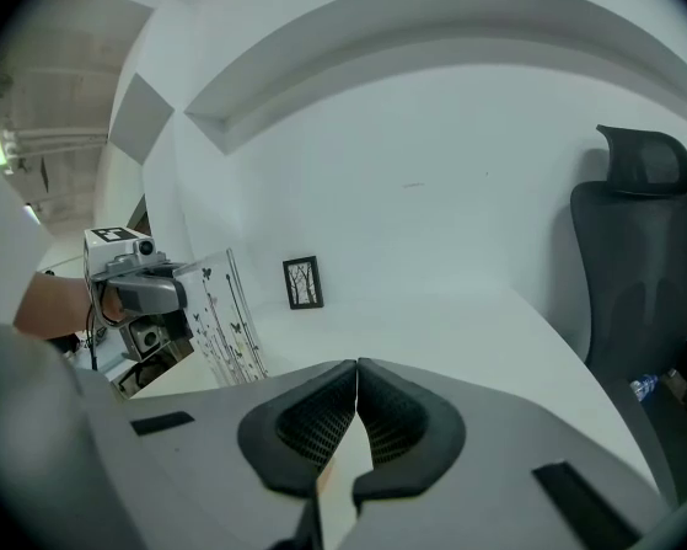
Operator: Looking at this photo, what's the depth of the spot at 322,243?
(1) 17.7 cm
(2) 86.6 cm
(3) 51.0 cm
(4) 30.0 cm
Robot: 3
Operator: Can you see whether the spot at 325,231 or the spot at 473,347 is farther from the camera?
(1) the spot at 325,231
(2) the spot at 473,347
Robot: 1
Operator: Give me the range from the camera to the spot at 211,235.
(1) 25.7 cm
(2) 12.8 cm
(3) 51.5 cm
(4) 103.2 cm
Robot: 3
Operator: Which of these two is further from the camera: the spot at 387,343, the spot at 253,147?
(1) the spot at 387,343
(2) the spot at 253,147
Robot: 2
Operator: I want to know how far the spot at 268,228 is from the camera.
(1) 56.1 cm
(2) 30.0 cm
Robot: 1
